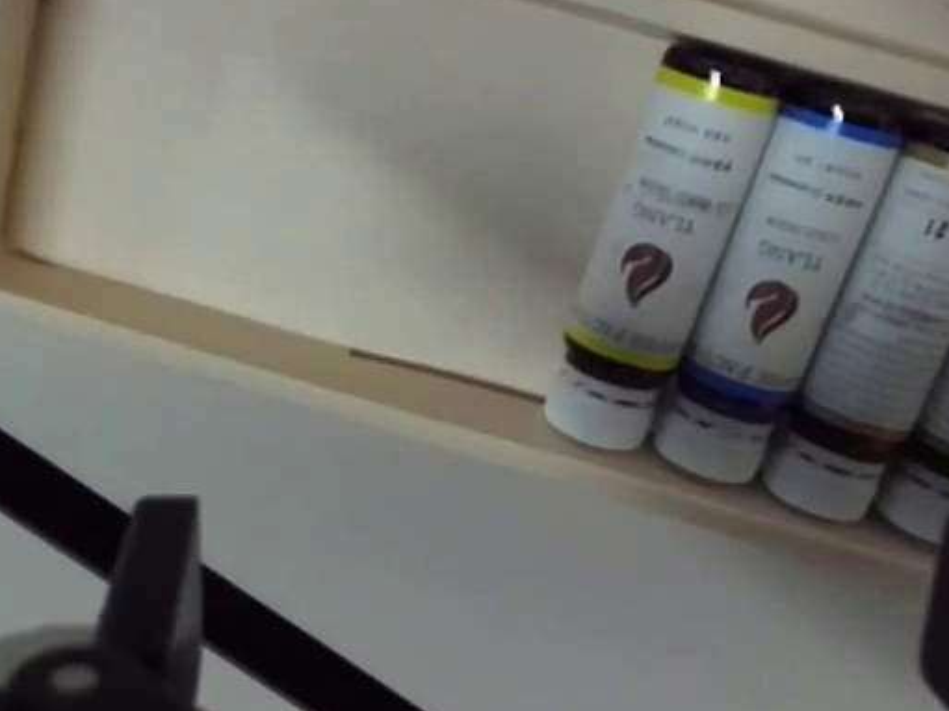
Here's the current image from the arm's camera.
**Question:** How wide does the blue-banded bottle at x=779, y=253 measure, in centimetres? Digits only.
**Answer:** 2.3

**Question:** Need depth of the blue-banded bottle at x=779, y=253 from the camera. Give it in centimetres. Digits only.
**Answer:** 26.1

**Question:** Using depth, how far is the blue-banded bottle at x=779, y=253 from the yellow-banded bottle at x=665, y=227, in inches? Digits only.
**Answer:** 0.9

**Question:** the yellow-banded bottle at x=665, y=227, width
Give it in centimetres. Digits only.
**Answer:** 2.3

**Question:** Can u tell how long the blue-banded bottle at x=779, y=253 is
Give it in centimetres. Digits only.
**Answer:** 7.6

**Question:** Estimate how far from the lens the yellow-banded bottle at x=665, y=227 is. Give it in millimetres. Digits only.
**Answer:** 261

